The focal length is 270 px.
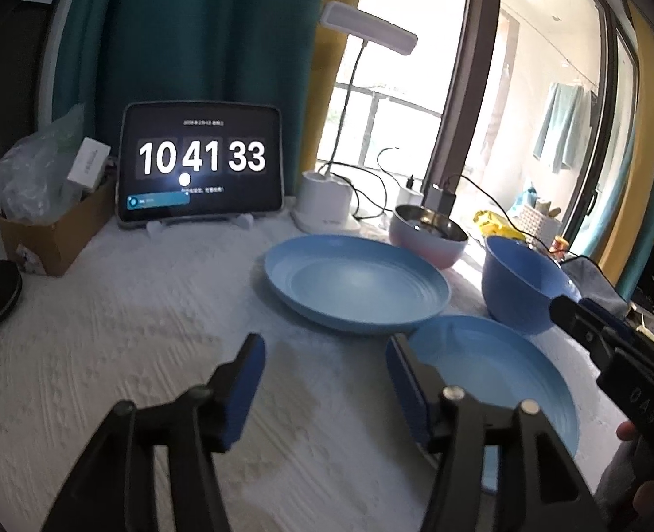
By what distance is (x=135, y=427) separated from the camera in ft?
0.177

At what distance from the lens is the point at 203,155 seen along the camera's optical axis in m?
0.331

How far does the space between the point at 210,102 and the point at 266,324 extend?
1.081ft

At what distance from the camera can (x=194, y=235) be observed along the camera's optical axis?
1.051 ft

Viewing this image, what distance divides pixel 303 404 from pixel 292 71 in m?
0.425

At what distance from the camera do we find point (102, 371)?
140 millimetres

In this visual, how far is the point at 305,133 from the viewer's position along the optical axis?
416 mm

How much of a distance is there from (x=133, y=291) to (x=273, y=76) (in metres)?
0.354

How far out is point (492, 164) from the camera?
2019 millimetres

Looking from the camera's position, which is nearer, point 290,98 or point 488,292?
point 488,292

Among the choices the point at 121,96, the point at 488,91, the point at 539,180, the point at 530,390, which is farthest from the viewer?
the point at 539,180

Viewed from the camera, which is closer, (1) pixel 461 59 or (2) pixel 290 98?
(2) pixel 290 98

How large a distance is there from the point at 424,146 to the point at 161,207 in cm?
225.6

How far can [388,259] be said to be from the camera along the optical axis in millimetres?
347

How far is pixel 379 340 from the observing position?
0.792 feet

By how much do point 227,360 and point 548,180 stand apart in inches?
103.21

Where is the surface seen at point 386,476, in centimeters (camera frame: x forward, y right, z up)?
(13.4, 3.9, -13.6)

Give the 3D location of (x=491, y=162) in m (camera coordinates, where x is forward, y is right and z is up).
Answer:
(2.007, 1.487, 0.943)

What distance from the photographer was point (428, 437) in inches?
2.42

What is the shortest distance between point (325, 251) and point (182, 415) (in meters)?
0.291

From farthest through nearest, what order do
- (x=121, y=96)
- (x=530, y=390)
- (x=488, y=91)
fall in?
(x=488, y=91) → (x=121, y=96) → (x=530, y=390)

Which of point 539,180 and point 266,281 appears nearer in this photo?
point 266,281

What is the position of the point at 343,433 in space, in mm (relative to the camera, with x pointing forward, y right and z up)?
(159, 11, -113)
